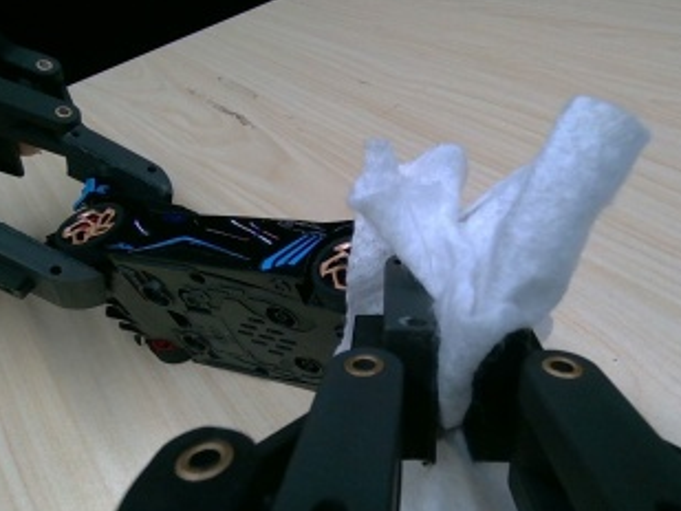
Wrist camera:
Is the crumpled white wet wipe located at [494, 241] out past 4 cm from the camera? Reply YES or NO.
YES
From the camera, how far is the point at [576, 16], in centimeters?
34.6 cm
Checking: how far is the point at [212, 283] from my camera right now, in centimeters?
14.5 cm
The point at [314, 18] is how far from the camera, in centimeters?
44.3 cm
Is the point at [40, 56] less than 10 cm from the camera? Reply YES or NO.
NO
